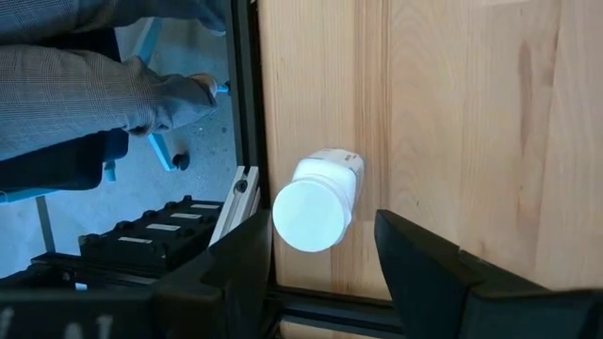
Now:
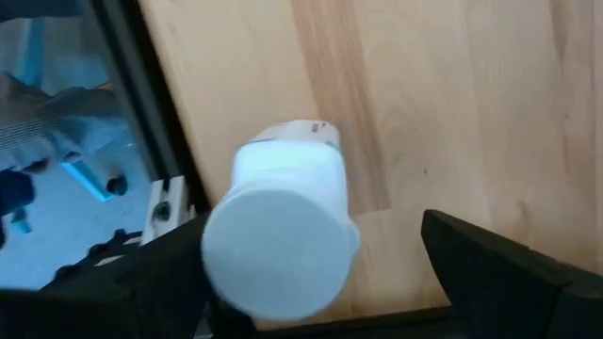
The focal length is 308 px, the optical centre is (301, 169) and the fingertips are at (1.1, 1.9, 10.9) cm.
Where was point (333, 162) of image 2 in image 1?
[351, 181]
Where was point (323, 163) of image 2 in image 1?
[345, 180]
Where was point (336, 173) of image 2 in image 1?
[351, 188]
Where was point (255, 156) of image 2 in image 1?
[309, 166]
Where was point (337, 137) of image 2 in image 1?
[362, 166]
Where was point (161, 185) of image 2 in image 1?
[243, 169]
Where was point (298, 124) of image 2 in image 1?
[339, 152]
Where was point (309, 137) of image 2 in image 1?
[342, 163]
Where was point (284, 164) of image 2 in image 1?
[324, 174]
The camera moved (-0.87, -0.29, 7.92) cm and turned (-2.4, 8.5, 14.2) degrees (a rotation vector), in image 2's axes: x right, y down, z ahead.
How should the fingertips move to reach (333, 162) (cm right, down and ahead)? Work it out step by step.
Same point in image 1: (351, 181)
Lens distortion: small, but the parallax is too slight for a reliable depth
Depth by eye ~ 9.3 cm
Right of the camera = (x - centre x) * depth / focal length = (333 - 301) * 9.3 / 308 = 1.0 cm
Down from the camera = (y - centre y) * depth / focal length = (162 - 169) * 9.3 / 308 = -0.2 cm
From the fingertips = (right, down, depth) - fingertips = (1.0, -0.2, 9.3) - (1.1, 1.9, 10.9) = (-0.1, -2.1, -1.6) cm
Between the fingers? no
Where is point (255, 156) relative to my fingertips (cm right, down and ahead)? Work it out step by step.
Same point in image 1: (309, 166)
Lens distortion: small
With the camera's turn undone = (309, 166) rotated by (2.4, -8.5, -14.2) degrees = (261, 157)
Parallax in x = 261 - 255 = 6 px, too small to triangulate
Depth by eye ~ 9.3 cm
Right of the camera = (x - centre x) * depth / focal length = (255 - 301) * 9.3 / 308 = -1.4 cm
Down from the camera = (y - centre y) * depth / focal length = (156 - 169) * 9.3 / 308 = -0.4 cm
From the fingertips = (right, down, depth) - fingertips = (-1.4, -0.4, 9.3) - (1.1, 1.9, 10.9) = (-2.5, -2.3, -1.6) cm
Between the fingers? no
